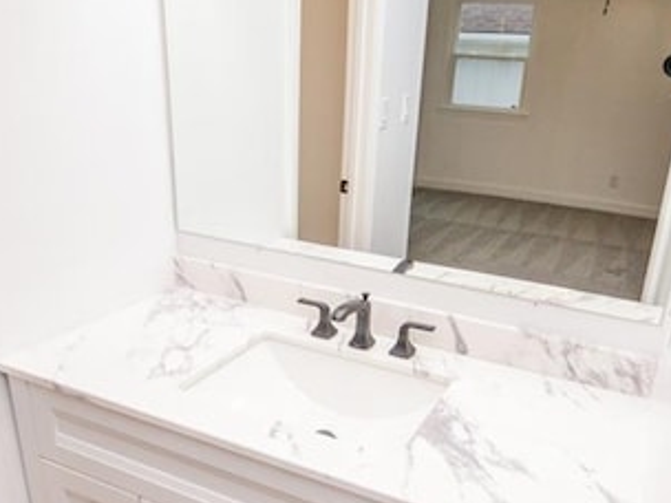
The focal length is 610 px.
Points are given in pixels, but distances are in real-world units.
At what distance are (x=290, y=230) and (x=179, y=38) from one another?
1.74 ft

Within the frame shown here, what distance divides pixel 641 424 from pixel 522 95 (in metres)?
0.71

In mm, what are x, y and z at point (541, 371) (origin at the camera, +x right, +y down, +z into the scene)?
(439, 257, 1235)

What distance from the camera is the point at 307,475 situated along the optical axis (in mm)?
915

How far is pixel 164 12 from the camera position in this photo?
153cm

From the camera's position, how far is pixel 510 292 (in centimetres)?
129

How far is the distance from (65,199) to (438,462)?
0.94 m

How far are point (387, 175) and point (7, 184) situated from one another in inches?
31.8

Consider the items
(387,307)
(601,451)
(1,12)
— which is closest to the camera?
(601,451)

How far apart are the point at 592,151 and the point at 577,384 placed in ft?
1.56

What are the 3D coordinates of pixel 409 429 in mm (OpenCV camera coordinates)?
(154, 365, 1196)

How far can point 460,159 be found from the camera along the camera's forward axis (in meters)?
1.42

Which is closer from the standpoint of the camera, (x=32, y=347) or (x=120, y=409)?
(x=120, y=409)

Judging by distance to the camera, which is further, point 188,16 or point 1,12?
point 188,16

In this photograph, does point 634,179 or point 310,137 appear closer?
point 634,179

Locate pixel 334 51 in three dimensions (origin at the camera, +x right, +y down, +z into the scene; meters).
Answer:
(0.00, -0.48, 1.54)

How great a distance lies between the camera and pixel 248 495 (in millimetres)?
1017

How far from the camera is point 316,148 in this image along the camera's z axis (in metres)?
1.60

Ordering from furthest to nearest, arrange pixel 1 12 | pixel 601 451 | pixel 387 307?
1. pixel 387 307
2. pixel 1 12
3. pixel 601 451

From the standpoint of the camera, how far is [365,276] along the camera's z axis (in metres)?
1.45

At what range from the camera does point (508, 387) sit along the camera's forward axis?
1.18 metres

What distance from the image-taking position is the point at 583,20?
3.86 ft

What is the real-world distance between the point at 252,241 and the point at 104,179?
1.24 ft
